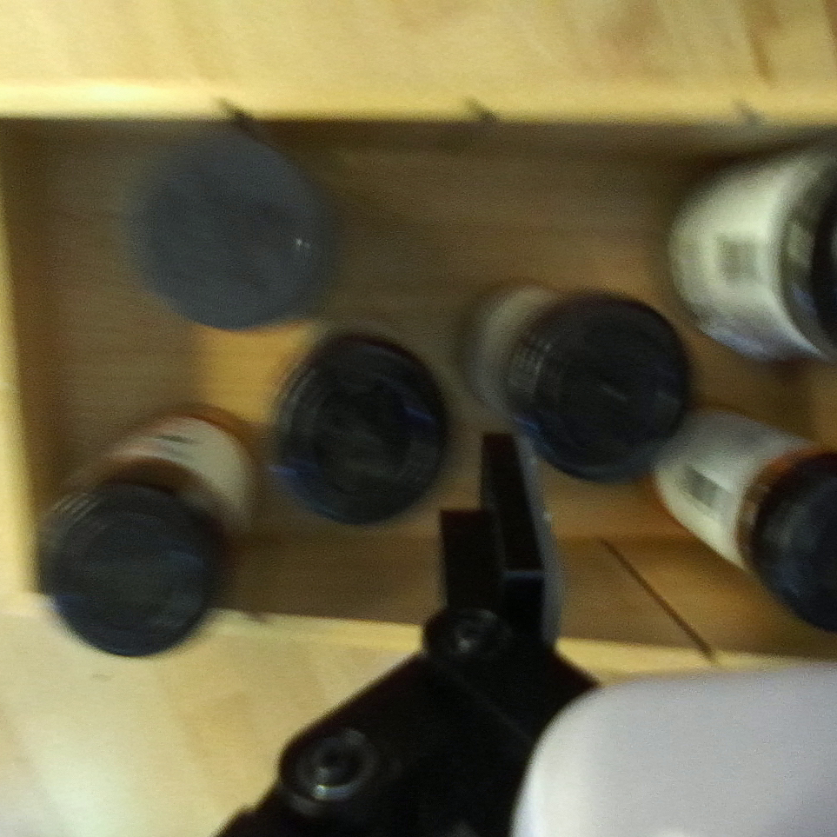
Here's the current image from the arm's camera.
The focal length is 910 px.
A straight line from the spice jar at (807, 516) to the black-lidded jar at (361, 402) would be 0.12 m long.
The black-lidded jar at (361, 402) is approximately 0.04 m in width.
